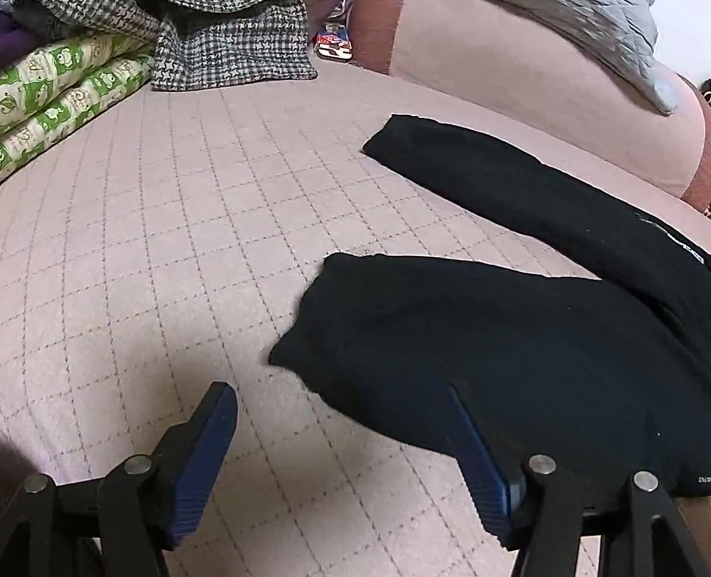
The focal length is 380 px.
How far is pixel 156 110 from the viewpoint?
0.393m

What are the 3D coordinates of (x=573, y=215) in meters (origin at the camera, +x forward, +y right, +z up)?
(0.352, 0.232, 0.077)

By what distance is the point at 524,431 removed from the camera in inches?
7.96

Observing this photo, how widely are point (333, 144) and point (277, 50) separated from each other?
26.7 centimetres

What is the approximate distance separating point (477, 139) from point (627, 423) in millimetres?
342

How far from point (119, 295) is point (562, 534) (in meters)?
0.262

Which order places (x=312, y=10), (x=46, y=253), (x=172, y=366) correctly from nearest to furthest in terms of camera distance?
(x=172, y=366)
(x=46, y=253)
(x=312, y=10)

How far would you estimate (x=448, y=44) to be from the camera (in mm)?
536

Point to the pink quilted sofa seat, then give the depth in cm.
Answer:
(128, 242), 25.2 cm

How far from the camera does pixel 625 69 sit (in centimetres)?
44.3

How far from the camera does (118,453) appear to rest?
161 millimetres

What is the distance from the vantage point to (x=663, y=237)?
0.377m

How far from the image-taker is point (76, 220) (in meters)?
0.258

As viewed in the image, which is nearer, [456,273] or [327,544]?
[327,544]

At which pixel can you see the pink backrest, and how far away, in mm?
[528,77], 526 mm

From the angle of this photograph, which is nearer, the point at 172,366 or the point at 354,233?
the point at 172,366

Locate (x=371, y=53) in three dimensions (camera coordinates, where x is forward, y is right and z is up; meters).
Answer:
(0.582, 0.032, 0.416)

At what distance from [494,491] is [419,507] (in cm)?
12.7

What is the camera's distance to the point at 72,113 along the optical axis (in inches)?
13.02
